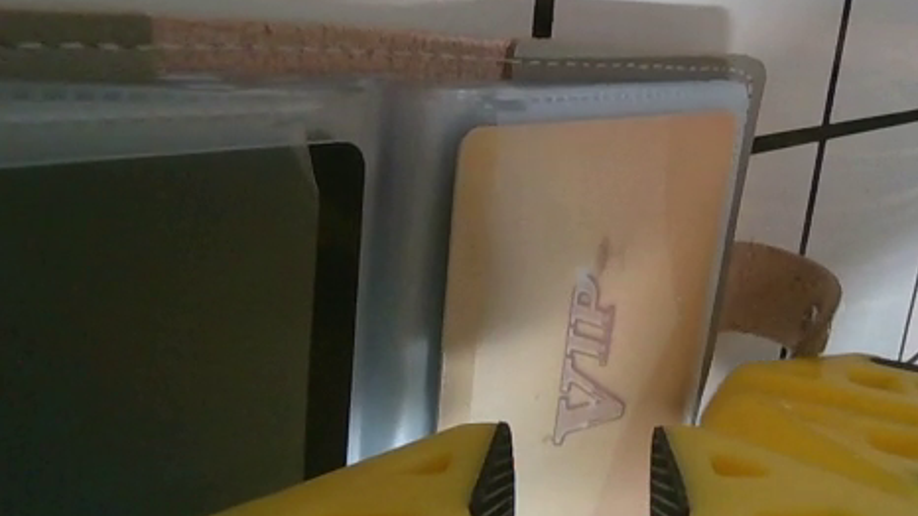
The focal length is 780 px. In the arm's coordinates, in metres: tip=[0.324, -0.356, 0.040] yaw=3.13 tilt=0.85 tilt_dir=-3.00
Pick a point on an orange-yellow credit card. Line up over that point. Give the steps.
Orange-yellow credit card: at (595, 268)
Spot straight below the gripper: (483, 400)
Offset right in the image ≈ 0.022 m
Offset up in the image ≈ 0.012 m
Image right, in the arm's axes = (cos(yaw), sin(yaw)) = (cos(3.13), sin(3.13)) = (-1.000, 0.012)
Image up, in the arm's axes = (-sin(yaw), cos(yaw)) = (-0.012, -1.000)
Move = offset right × image right + offset up × image up = 0.022 × (-1.000, 0.012) + 0.012 × (-0.012, -1.000) = (-0.022, -0.012) m
New position = tip + move = (0.324, -0.356) + (-0.022, -0.012) = (0.302, -0.368) m
Distance to move = √((-0.022)² + (-0.012)²) = 0.025 m
Lined up to begin with (within 0.02 m)? 0.025 ≥ 0.02, so no
